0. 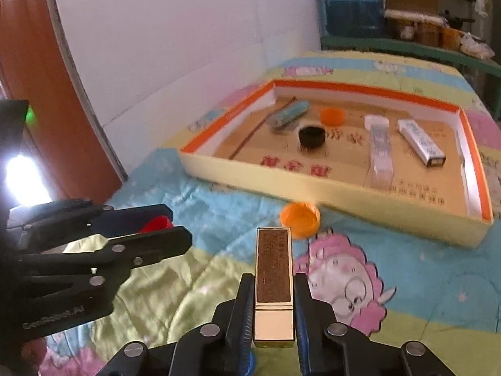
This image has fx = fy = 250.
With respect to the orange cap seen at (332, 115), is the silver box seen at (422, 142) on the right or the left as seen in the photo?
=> right
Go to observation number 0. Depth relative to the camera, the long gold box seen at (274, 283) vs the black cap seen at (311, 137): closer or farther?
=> closer
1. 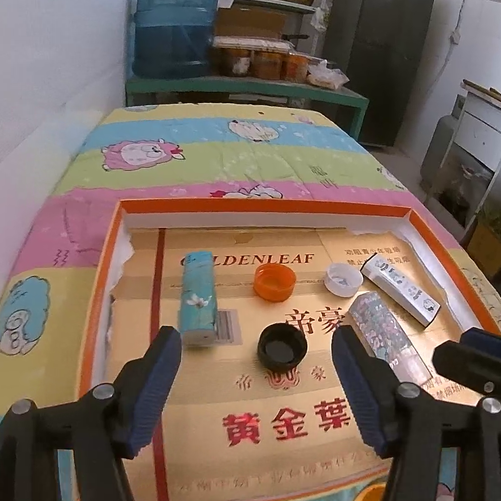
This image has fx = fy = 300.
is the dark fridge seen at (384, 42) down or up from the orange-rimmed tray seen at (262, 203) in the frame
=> up
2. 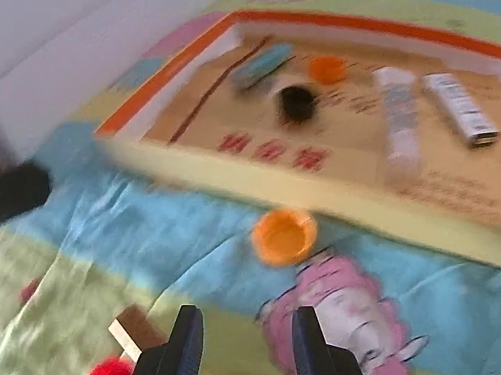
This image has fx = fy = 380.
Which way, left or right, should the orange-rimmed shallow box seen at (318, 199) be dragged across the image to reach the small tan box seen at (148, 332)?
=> left
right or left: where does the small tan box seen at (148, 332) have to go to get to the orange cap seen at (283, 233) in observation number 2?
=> right
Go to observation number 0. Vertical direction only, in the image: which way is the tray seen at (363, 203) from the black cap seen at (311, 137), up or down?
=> down
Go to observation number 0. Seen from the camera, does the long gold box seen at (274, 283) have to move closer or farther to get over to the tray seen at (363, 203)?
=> farther
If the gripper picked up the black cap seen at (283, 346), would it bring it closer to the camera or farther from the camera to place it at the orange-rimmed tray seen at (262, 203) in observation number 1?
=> farther
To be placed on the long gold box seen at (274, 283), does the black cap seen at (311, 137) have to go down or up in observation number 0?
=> down
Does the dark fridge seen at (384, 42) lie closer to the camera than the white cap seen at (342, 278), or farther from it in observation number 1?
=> farther
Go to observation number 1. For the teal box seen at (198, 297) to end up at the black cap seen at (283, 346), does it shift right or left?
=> right
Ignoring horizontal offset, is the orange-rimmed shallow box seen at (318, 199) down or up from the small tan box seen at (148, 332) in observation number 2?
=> up
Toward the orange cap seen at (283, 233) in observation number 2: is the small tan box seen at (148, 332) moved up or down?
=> up
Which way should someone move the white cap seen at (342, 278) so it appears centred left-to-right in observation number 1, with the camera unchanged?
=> left
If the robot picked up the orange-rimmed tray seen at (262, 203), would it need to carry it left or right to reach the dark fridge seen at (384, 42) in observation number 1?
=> right
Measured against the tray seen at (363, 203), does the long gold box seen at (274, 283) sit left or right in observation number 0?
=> left
